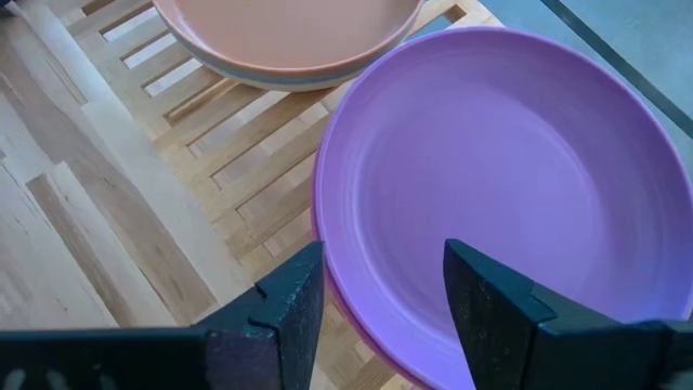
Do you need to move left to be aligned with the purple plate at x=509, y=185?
No.

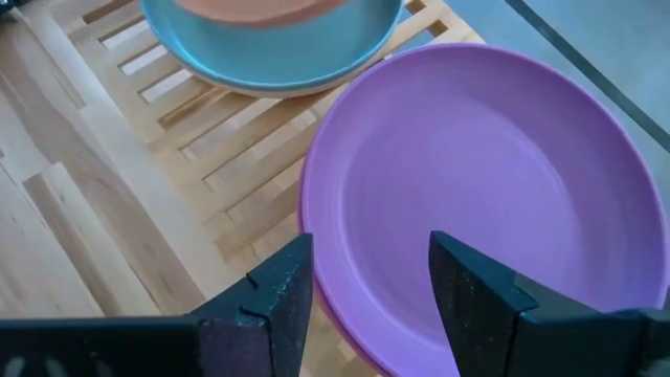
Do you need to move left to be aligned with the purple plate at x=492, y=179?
No.

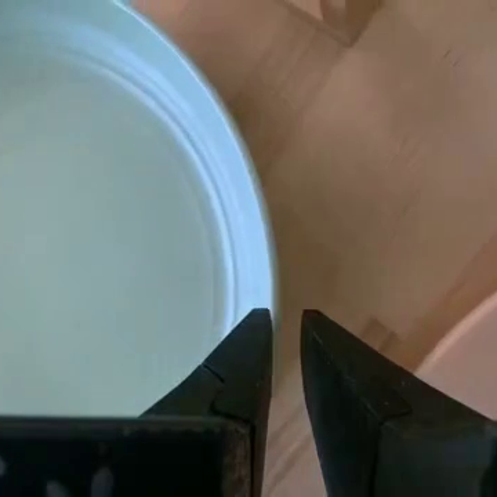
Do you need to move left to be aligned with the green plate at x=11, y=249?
Yes.

